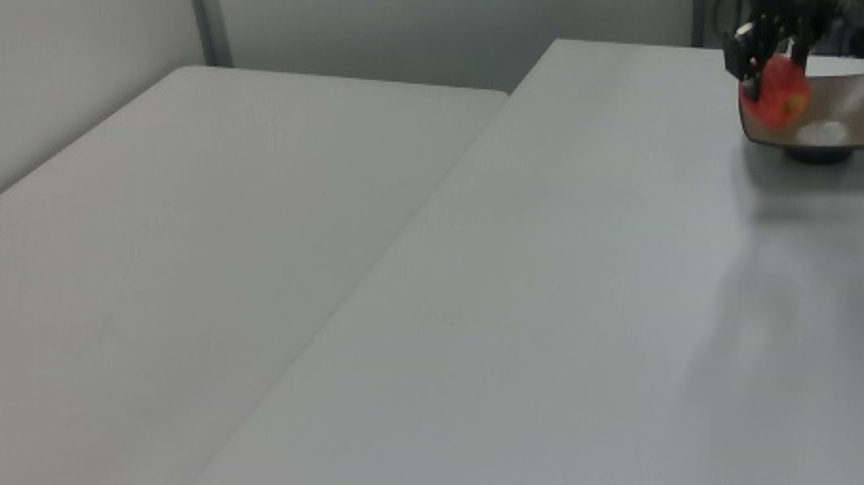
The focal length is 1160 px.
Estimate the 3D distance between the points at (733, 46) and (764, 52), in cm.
4.1
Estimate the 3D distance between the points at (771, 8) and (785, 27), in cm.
4.1
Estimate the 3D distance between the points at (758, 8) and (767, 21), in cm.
2.1
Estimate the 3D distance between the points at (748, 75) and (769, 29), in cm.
6.0
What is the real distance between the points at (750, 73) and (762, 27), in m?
0.060
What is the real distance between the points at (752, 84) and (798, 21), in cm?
8.7
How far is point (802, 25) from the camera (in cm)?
128.4
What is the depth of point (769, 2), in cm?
123.5
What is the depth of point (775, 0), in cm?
122.9
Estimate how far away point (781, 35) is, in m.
1.277
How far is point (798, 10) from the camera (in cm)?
123.7
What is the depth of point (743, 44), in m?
1.265
